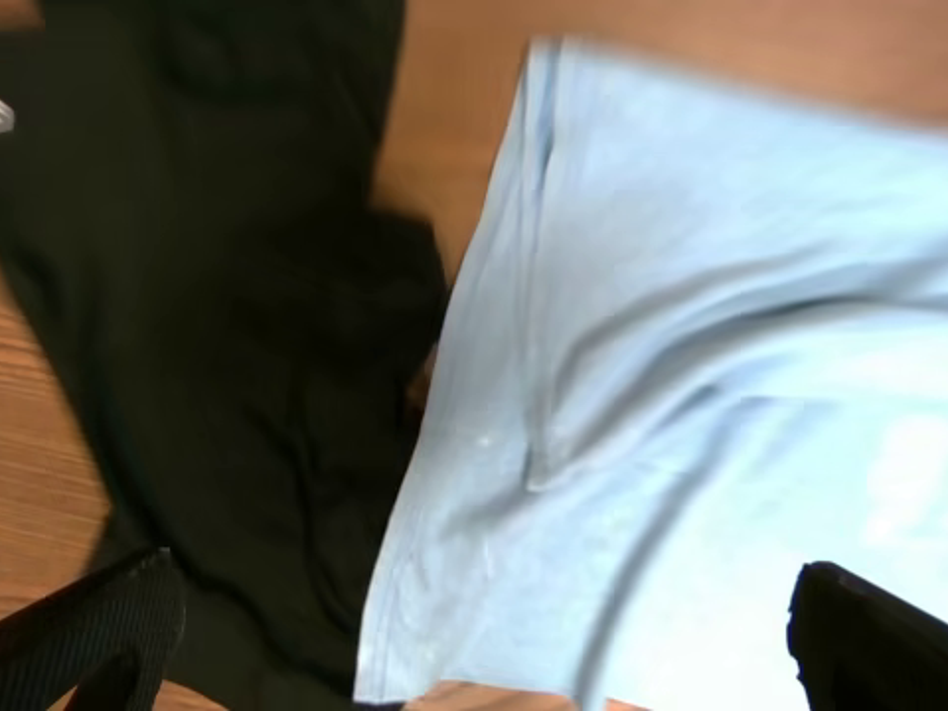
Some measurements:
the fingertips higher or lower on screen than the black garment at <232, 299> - Lower
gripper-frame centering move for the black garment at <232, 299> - Left: 120 mm / down: 35 mm
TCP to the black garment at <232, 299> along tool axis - 208 mm
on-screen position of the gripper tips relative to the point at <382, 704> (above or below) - Above
